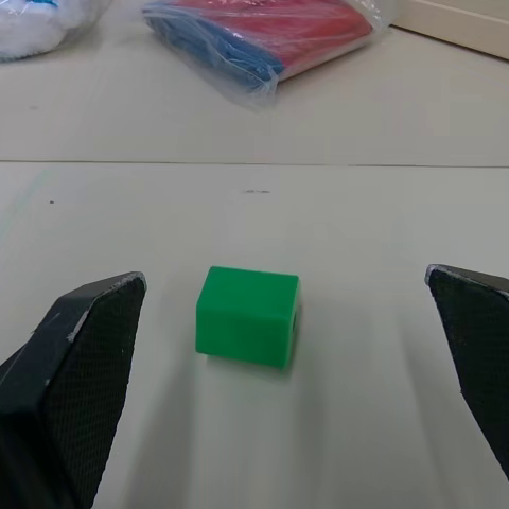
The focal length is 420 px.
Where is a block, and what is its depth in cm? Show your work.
Pixel: (247, 308)
Edges: (196, 308), (294, 323)
Size in the image = sqrt((294 - 196)^2 + (323 - 308)^2) = 99 px
True size: about 2.7 cm
Distance = focal length * true size / size in the image = 420 * 2.7 / 99 = 11.5 cm
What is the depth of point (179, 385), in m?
0.126
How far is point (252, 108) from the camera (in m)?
0.249
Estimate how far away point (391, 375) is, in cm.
12.3
